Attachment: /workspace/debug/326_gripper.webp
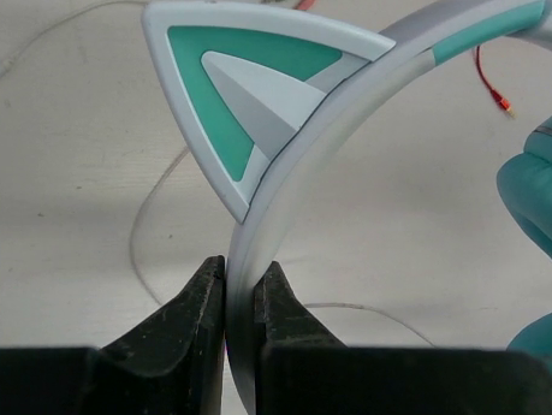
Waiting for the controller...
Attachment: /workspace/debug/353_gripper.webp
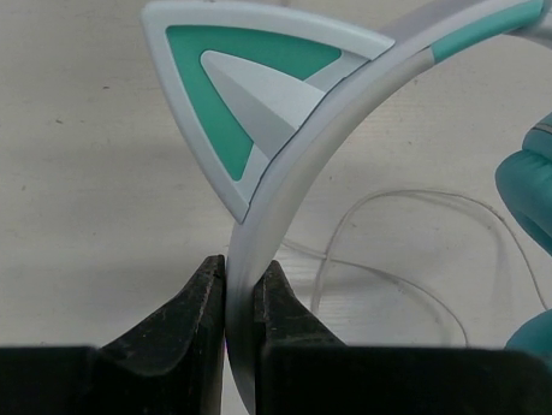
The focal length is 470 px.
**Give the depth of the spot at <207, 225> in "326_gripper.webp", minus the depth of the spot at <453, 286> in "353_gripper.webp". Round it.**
6cm

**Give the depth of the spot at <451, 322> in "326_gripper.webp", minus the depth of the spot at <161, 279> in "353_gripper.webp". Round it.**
18cm

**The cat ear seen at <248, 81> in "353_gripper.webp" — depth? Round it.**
Approximately 10cm

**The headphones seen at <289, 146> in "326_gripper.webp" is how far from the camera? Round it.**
Approximately 11cm

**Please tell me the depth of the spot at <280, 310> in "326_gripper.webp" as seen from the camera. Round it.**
Approximately 10cm

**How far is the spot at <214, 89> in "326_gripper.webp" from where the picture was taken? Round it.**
Approximately 11cm

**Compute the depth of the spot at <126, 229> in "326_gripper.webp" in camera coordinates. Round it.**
Approximately 36cm

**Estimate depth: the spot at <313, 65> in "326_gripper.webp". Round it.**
Approximately 10cm

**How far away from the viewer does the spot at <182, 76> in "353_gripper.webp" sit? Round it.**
Approximately 11cm

